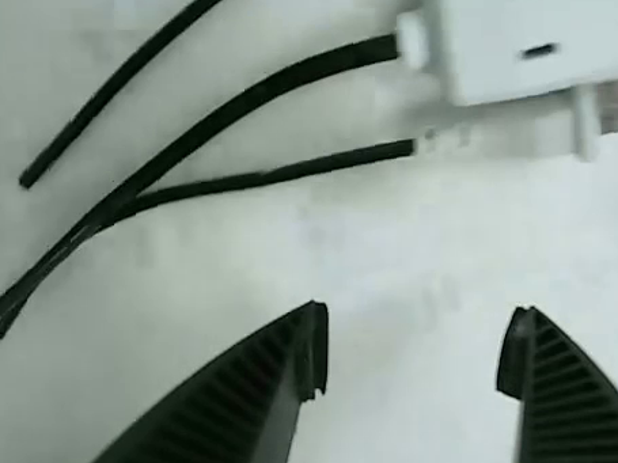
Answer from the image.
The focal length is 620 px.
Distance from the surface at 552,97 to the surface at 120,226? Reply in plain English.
About 115 millimeters apart.
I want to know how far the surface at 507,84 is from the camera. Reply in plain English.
Maybe 124 millimeters.
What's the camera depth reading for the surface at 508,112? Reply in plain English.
The camera is 143 millimeters from the surface at 508,112.
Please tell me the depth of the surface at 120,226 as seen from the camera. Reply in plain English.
About 171 millimeters.
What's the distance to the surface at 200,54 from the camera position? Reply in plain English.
I'd say 147 millimeters.
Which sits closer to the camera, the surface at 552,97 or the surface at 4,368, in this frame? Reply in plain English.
The surface at 552,97 is closest.
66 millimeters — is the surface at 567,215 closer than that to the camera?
no
